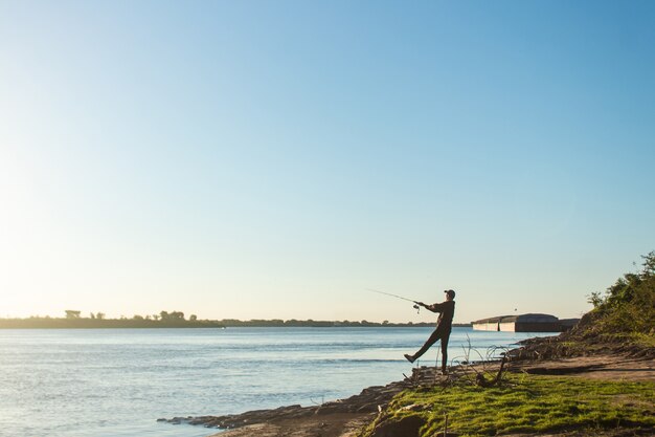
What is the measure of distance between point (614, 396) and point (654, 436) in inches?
158

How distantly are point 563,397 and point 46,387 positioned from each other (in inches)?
1589

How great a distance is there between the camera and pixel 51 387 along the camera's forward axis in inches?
1821

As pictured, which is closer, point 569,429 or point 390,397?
point 569,429

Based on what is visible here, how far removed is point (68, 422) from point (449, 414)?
2205 centimetres

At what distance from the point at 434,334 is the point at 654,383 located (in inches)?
229

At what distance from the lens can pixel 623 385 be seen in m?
16.1

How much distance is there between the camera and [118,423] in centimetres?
2914

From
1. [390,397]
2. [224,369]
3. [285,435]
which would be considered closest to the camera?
[285,435]

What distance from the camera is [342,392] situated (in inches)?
1435

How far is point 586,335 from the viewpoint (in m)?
41.9

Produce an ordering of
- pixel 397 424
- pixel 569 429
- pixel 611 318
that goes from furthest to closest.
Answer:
pixel 611 318
pixel 397 424
pixel 569 429

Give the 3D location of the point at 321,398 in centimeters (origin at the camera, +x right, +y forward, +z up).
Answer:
(-28, 3422, -884)

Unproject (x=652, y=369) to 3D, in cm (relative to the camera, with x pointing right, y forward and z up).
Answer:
(922, 1977, -427)

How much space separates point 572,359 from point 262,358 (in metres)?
50.1

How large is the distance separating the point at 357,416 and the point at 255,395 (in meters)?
16.3

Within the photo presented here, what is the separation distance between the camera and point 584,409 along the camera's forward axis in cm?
1272

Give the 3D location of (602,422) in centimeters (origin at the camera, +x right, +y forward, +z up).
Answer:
(459, 1164, -341)

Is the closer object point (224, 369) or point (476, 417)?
point (476, 417)

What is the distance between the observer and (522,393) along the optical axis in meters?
15.4

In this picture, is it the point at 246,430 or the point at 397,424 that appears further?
the point at 246,430

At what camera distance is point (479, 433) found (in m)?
11.8

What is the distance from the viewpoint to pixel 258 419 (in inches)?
987
